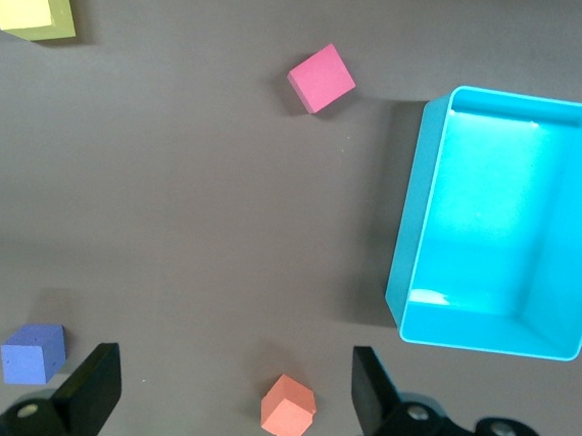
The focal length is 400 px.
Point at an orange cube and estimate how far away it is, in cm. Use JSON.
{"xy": [289, 402], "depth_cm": 57.1}
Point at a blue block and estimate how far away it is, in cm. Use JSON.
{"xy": [33, 354], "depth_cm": 55.8}
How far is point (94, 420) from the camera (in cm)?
12.7
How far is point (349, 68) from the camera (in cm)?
53.1
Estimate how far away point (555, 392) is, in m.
0.64
